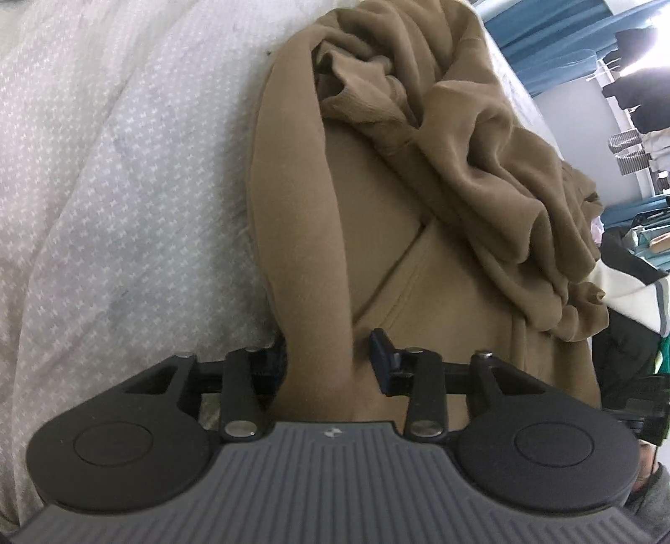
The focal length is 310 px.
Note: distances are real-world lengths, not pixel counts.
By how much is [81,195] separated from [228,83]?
0.12 meters

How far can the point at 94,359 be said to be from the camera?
0.350ft

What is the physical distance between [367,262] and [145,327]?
0.397 feet

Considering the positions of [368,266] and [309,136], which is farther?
[368,266]

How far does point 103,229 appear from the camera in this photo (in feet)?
0.39

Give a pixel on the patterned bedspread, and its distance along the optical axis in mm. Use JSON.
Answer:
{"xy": [105, 168], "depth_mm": 121}

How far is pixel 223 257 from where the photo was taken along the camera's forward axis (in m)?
0.15

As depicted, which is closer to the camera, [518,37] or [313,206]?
[313,206]

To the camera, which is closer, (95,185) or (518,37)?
(95,185)

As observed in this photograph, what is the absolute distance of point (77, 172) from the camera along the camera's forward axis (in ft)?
0.36

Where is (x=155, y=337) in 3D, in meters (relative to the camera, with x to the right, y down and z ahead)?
(-0.084, 0.035, 0.128)

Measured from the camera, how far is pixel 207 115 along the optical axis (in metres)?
0.16

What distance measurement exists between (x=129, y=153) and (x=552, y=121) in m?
2.67

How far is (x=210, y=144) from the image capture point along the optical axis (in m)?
0.16

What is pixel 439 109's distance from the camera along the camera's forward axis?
173 millimetres

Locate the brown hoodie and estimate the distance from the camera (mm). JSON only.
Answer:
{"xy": [419, 176], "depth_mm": 190}

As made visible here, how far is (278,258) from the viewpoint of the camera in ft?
0.39

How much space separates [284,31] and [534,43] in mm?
2419

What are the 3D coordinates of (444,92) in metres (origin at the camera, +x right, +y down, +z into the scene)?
(0.071, -0.110, 0.171)
